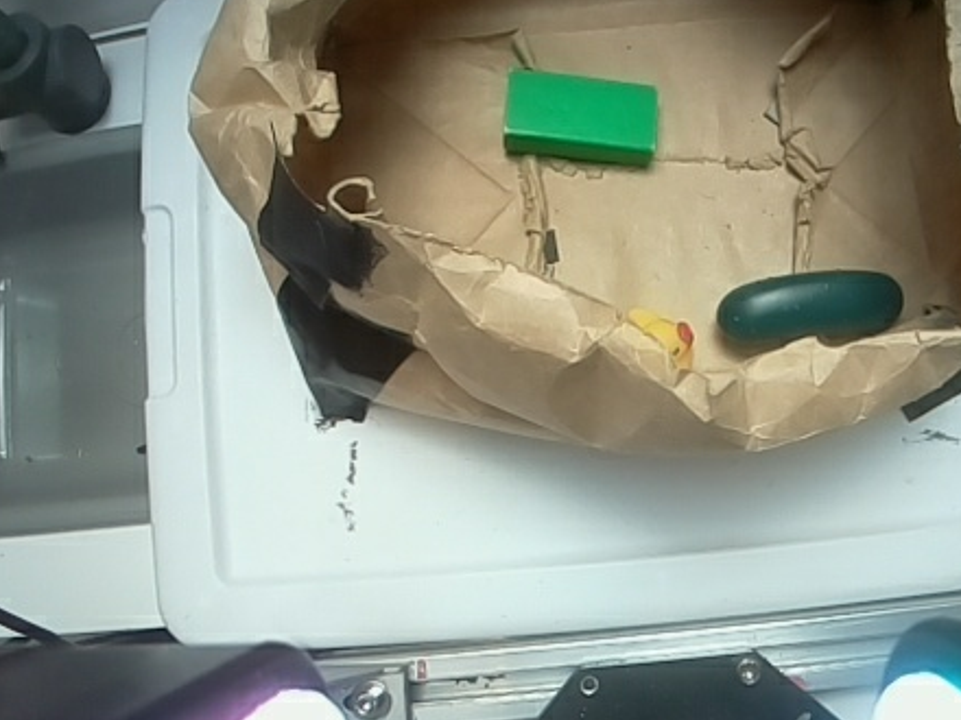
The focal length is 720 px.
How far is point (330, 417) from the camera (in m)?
0.308
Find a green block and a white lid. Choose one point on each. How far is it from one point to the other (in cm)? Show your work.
Green block: pixel (582, 118), depth ≈ 29.6 cm
White lid: pixel (645, 520), depth ≈ 30.3 cm
Offset in the image plane ≈ 16.9 cm
Depth offset = 30.3 - 29.6 = 0.7 cm
Distance = √(offset in the image plane² + depth offset²) = √(16.9² + 0.7²) = 16.9 cm
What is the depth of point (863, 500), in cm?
30.4
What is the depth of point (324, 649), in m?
0.304
